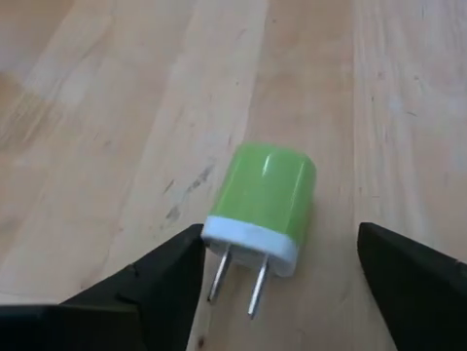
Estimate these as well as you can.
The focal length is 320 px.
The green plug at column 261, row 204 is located 2.7 centimetres from the end effector's fingertips.
